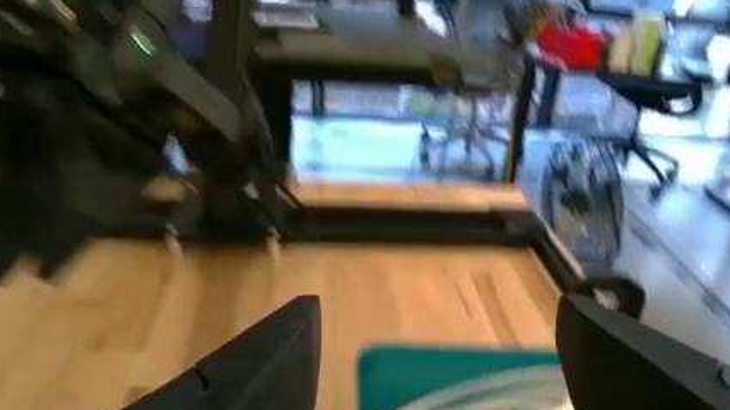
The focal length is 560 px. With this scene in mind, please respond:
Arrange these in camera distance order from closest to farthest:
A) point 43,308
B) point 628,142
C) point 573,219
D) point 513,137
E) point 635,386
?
1. point 635,386
2. point 43,308
3. point 573,219
4. point 513,137
5. point 628,142

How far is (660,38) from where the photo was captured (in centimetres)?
209.0

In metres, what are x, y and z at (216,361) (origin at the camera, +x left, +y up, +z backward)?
(0.020, -0.022, -0.077)

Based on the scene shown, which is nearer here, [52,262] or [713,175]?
[52,262]

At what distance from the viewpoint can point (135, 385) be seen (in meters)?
0.423

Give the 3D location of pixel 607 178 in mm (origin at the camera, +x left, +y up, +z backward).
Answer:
(-1024, 111, -2279)

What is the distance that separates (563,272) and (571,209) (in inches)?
64.90

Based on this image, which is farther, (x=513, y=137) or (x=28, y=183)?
(x=513, y=137)

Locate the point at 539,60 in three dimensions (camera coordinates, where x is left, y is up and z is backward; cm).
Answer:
(-71.0, 58.4, -222.4)

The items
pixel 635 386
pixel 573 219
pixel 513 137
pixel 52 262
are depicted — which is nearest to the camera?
pixel 635 386

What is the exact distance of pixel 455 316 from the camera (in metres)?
0.528

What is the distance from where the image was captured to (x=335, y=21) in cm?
118.2

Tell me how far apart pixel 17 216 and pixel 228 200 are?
0.331 meters

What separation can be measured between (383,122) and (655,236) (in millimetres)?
1819

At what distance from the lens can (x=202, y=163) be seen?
1.953ft

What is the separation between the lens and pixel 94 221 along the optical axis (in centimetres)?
27.8

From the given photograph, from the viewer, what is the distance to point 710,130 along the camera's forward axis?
365.2 cm

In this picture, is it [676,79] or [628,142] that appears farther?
[628,142]

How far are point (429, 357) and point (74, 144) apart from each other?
0.249m

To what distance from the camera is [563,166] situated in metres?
2.306

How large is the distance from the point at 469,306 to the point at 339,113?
3.206 meters

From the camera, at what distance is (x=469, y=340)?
0.497 m

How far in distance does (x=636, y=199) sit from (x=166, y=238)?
2.943m
